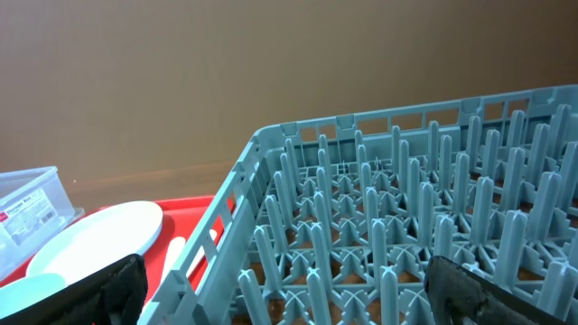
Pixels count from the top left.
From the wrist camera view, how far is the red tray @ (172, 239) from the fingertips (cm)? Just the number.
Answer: 38.1
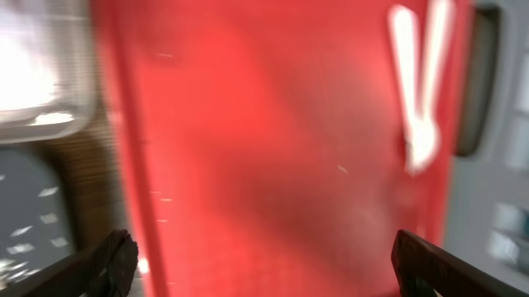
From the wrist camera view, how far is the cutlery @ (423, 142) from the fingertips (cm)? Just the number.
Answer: 22.5
